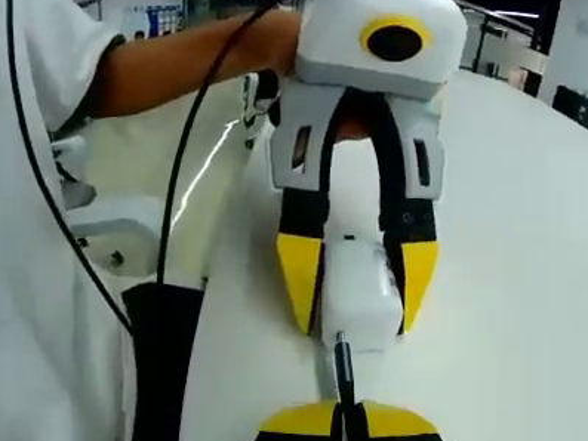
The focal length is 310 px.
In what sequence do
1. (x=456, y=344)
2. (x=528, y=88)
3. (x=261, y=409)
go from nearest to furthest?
(x=261, y=409), (x=456, y=344), (x=528, y=88)

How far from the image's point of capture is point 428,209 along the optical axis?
0.149 metres

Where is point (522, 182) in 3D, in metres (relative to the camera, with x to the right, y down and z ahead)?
(0.279, -0.059, 0.314)

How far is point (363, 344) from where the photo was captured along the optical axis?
13.8cm

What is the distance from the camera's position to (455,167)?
0.326m

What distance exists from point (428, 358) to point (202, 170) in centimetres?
196.5

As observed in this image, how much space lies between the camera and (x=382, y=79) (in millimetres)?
134

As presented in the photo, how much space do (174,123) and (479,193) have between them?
286.8cm

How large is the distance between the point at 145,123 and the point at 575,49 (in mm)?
4277

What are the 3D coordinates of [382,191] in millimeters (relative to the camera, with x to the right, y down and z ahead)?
(49, -17, 169)

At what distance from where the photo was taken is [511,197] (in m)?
0.280

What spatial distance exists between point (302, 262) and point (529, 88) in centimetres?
413.4

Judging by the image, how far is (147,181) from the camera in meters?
1.804

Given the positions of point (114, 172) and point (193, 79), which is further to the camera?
point (114, 172)

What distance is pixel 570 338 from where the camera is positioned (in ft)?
0.442

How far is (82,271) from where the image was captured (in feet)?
0.881

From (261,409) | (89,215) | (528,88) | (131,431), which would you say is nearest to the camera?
(261,409)

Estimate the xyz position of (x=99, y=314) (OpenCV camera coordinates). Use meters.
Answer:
(-0.199, 0.083, 0.259)

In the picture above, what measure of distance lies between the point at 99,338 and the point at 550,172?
61.7 cm

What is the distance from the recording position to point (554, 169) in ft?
1.231

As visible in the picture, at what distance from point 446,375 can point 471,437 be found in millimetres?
36

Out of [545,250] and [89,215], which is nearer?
[545,250]

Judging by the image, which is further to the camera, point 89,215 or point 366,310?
point 89,215
